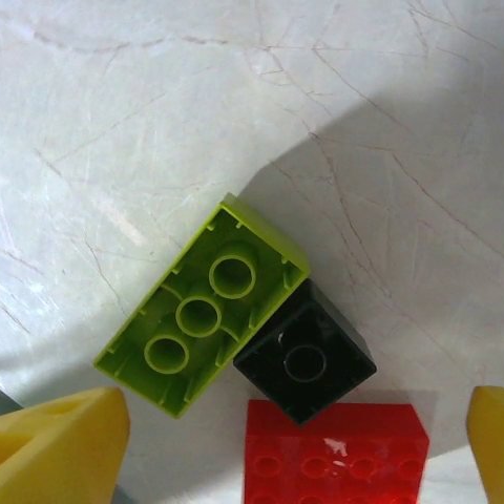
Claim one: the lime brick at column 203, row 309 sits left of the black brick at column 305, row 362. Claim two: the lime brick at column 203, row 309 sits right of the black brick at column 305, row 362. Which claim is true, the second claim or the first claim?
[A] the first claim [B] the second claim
A
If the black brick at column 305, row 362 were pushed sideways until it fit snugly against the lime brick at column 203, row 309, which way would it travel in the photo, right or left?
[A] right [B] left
B
